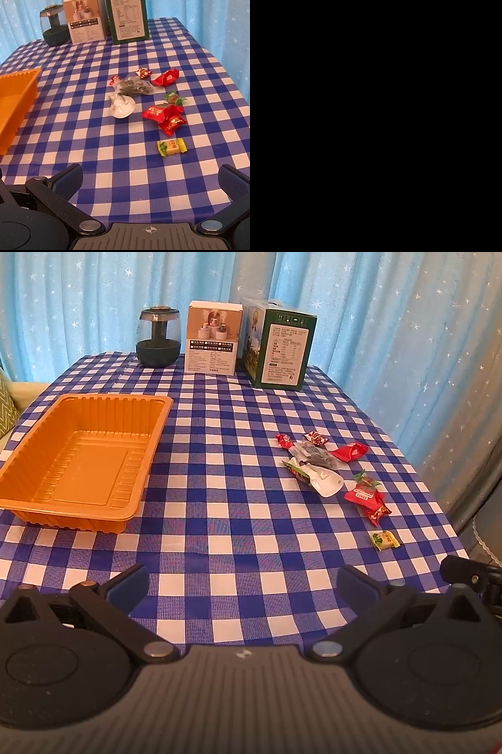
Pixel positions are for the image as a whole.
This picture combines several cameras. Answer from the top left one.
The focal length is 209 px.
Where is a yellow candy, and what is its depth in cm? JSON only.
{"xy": [171, 147], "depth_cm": 33.8}
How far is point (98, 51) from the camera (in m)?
0.657
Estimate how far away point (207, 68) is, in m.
0.525
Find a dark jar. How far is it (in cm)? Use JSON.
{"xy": [54, 26], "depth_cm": 74.5}
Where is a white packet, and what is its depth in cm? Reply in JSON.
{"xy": [122, 107], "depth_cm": 39.7}
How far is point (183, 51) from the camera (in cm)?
59.6
